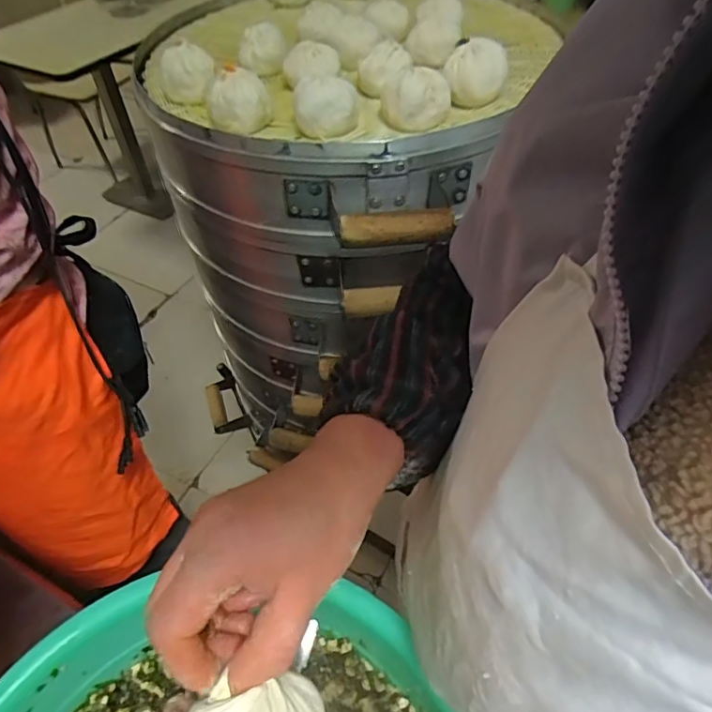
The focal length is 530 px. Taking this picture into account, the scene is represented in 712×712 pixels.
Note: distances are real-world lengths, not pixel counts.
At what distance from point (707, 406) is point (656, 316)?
0.032 meters

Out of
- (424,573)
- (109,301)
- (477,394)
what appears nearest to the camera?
(477,394)

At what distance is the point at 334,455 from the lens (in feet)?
0.887

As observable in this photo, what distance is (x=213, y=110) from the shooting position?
524 millimetres

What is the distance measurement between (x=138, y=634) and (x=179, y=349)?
147.2 centimetres

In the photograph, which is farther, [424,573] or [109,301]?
[109,301]

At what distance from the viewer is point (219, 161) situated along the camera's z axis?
523 mm

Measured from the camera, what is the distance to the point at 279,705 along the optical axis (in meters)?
0.229

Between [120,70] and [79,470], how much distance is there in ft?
6.252

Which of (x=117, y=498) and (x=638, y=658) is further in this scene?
(x=117, y=498)

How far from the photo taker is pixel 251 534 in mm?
232

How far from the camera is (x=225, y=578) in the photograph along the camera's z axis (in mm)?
225

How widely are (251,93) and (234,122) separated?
3.5 centimetres

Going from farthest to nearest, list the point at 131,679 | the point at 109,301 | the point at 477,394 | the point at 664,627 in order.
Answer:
the point at 109,301
the point at 131,679
the point at 477,394
the point at 664,627

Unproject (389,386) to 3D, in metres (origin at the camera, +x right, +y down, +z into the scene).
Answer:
(0.019, 0.017, 0.291)

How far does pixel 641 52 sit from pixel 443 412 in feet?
0.626

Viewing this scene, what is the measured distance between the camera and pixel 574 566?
172 millimetres

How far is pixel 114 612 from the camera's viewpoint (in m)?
0.400

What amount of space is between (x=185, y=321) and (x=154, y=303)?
15.0 centimetres

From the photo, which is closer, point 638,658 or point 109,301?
point 638,658

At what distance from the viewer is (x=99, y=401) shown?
2.151ft

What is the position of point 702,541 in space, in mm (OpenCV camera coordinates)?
(99, 53, 151)

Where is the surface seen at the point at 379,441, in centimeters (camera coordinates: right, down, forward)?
(1.2, 4.5, 28.0)
